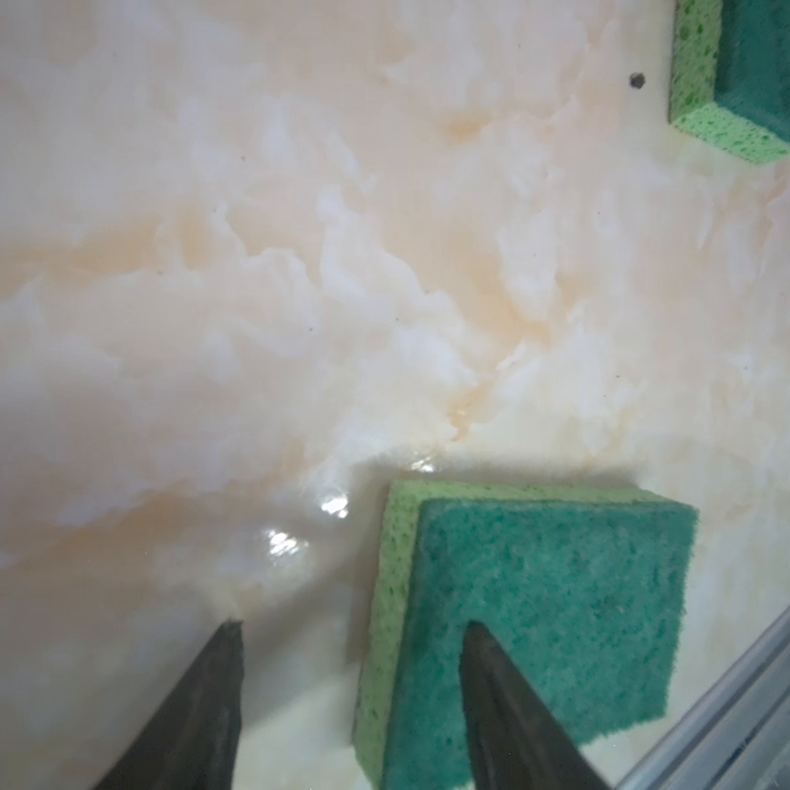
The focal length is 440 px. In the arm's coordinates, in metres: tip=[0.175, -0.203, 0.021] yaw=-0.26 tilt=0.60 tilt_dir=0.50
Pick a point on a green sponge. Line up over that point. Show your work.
Green sponge: at (541, 616)
Going straight down, the gripper lands at: (309, 605)
Gap right in the image ≈ 0.063 m
Gap up in the image ≈ -0.010 m
Image right, in the arm's axes = (cos(yaw), sin(yaw)) = (cos(-0.26), sin(-0.26)) = (0.966, -0.257)
Image up, in the arm's axes = (-sin(yaw), cos(yaw)) = (0.257, 0.966)
Move = gap right * image right + gap up * image up = 0.063 * (0.966, -0.257) + (-0.010) * (0.257, 0.966) = (0.058, -0.026) m
Goal = tip + move = (0.175, -0.203) + (0.058, -0.026) = (0.233, -0.229) m
Distance to move = sqrt(0.058^2 + (-0.026)^2) = 0.064 m
Lined up to begin with (within 0.02 m)? 0.064 >= 0.02, so no
